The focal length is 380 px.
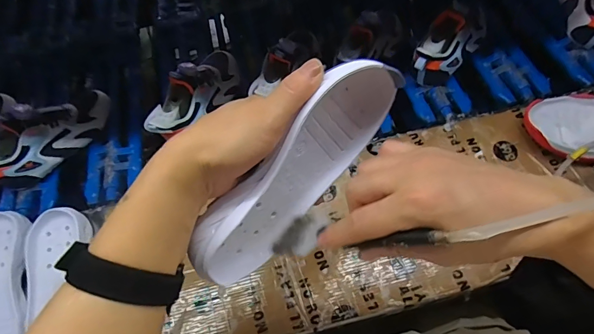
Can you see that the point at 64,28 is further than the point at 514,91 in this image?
Yes

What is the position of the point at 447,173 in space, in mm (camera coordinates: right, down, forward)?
(97, 4, 244)

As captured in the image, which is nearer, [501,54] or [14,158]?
[14,158]

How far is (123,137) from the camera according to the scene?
2.057 ft

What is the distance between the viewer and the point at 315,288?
0.469 m

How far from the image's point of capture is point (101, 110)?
62.8 cm

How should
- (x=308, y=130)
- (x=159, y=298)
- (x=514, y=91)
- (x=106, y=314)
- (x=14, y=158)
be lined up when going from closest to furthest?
(x=106, y=314), (x=159, y=298), (x=308, y=130), (x=14, y=158), (x=514, y=91)

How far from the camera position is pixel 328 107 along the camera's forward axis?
1.006 feet

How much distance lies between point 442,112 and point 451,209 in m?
0.421

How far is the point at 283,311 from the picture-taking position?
18.10 inches

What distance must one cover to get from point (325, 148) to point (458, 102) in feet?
1.265

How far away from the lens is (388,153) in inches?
11.41

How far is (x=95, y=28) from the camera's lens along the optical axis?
0.747 metres

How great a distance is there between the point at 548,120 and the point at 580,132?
42 mm

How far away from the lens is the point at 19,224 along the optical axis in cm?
50.2

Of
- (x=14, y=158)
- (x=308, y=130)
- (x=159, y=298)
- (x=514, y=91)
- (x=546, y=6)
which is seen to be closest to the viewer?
(x=159, y=298)

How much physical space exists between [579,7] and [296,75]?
1.961 feet

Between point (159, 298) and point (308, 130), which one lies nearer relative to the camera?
point (159, 298)

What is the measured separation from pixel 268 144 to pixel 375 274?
0.899 feet

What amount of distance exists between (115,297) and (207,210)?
0.094m

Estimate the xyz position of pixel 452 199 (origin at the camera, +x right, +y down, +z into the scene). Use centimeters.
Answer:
(9.5, 2.0, 23.1)

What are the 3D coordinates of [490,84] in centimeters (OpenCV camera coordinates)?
(32.7, -14.0, 64.0)

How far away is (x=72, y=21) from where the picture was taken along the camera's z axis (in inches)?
29.59
